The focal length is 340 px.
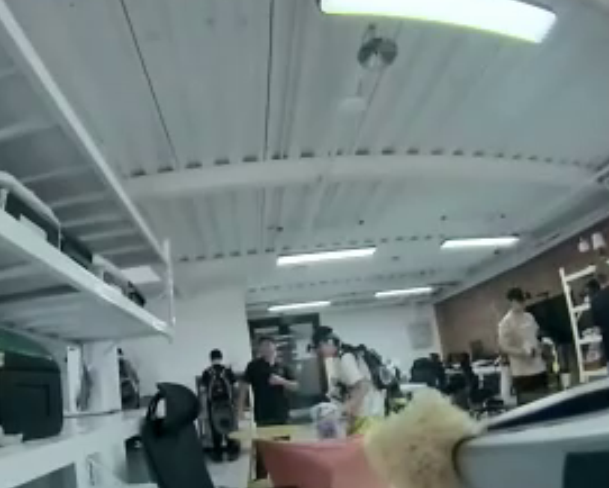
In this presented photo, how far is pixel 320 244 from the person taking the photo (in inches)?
187.08

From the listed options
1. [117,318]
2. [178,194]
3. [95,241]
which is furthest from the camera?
[178,194]

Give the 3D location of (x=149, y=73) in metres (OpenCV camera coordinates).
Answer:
(-0.868, -1.055, 1.875)

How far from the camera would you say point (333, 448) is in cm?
124.0

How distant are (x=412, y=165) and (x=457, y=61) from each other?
109.3cm

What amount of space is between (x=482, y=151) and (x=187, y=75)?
2829mm

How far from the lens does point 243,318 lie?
515.8cm

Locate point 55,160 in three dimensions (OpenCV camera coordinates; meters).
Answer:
(-0.760, -0.301, 0.918)

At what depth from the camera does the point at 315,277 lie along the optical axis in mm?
5316

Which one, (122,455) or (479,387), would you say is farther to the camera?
(479,387)

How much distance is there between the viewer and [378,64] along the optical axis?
169.1 cm

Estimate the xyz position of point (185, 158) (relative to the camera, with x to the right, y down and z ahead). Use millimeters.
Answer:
(-932, -716, 2681)

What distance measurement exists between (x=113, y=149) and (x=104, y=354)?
1545 mm

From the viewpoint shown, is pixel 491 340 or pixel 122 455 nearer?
pixel 122 455

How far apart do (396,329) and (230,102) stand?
4437mm

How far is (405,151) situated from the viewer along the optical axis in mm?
3212

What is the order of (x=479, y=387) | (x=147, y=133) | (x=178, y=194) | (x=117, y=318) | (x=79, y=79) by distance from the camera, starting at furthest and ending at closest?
(x=479, y=387)
(x=178, y=194)
(x=147, y=133)
(x=79, y=79)
(x=117, y=318)

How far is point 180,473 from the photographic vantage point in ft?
2.884

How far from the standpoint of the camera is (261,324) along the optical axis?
5.222m

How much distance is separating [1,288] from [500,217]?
17.837 ft

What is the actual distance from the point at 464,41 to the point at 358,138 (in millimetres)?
1105

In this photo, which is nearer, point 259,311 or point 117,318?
point 117,318

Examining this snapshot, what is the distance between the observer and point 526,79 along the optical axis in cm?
246.9
